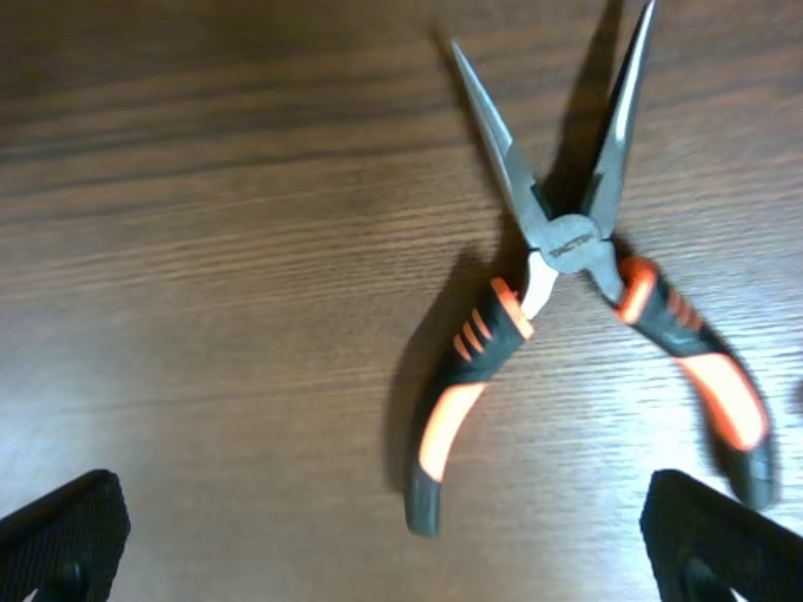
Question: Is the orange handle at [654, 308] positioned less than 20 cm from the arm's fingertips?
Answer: Yes

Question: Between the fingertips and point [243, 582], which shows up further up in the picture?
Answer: The fingertips

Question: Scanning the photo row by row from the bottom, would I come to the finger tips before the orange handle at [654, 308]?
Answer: Yes

